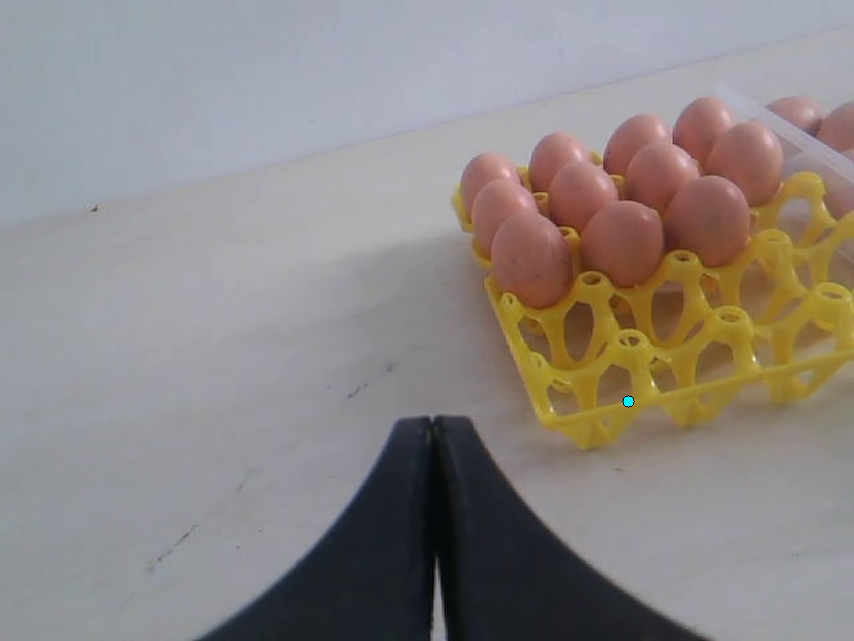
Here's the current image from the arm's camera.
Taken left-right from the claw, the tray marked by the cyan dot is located 3.5 in to the right.
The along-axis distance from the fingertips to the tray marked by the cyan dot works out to 6.2 in.
